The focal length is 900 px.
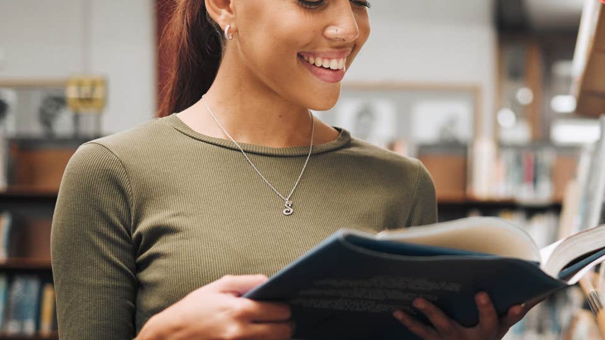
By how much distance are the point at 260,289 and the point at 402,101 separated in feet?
18.3

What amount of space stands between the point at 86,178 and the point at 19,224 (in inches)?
153

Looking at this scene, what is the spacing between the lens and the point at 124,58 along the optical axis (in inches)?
244

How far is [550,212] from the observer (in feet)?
14.3

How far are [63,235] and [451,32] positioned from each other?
18.1 feet

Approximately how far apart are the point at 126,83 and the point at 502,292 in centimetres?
555

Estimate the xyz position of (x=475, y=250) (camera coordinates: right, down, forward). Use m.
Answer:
(0.15, 0.07, 0.76)

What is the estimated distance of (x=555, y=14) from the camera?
22.6ft

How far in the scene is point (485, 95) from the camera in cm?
629

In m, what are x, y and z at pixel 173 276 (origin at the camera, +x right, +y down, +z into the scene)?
(-0.15, 0.13, 1.10)

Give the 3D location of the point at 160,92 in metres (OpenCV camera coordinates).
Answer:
(-0.22, -0.12, 1.48)

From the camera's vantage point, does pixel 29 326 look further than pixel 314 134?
Yes

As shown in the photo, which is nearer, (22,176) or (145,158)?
(145,158)

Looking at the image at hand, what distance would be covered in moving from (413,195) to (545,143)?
3.32 metres

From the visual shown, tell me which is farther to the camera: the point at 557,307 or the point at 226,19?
the point at 557,307

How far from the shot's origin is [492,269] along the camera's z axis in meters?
0.74

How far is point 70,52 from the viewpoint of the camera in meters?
6.22

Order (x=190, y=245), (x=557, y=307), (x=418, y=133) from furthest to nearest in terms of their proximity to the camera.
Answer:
(x=418, y=133)
(x=557, y=307)
(x=190, y=245)

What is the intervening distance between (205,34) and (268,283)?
71cm

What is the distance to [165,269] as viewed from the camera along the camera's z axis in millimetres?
1103

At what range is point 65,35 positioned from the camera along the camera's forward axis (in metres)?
6.24

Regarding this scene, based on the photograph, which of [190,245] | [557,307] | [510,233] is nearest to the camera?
[510,233]

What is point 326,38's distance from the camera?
3.80 feet
